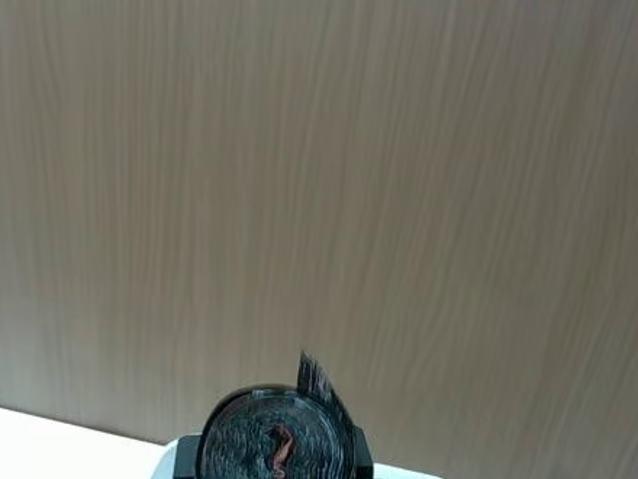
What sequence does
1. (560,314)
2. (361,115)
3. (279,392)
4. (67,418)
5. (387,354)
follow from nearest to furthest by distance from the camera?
(279,392), (361,115), (560,314), (387,354), (67,418)

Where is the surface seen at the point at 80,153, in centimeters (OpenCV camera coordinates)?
(-17.4, -6.3, 40.6)

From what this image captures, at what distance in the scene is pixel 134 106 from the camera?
389mm

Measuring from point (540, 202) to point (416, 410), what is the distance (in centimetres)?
17.8

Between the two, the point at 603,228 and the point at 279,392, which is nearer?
the point at 279,392

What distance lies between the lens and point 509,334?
40.4cm

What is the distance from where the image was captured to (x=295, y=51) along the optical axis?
362 millimetres

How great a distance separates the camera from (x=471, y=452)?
0.442m

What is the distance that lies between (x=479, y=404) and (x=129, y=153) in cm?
31.3

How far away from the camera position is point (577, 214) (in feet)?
1.210

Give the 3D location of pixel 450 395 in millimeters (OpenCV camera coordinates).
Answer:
(96, 116, 428)

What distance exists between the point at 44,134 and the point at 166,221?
4.32 inches

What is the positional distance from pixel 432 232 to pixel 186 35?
20.5 centimetres

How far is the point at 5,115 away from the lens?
404mm

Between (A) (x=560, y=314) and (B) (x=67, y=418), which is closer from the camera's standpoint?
(A) (x=560, y=314)

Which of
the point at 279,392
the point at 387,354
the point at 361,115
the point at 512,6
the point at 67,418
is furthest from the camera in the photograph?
the point at 67,418

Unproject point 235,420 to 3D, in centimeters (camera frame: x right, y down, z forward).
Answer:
(-2.1, 4.5, 13.8)

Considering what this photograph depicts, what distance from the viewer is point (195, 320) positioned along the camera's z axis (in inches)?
17.33

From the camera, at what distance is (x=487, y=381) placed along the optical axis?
419 mm

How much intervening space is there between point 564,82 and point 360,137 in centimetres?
11.9

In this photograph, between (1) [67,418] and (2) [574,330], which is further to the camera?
(1) [67,418]

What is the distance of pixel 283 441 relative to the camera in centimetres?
13.5

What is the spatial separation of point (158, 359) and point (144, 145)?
0.177 meters
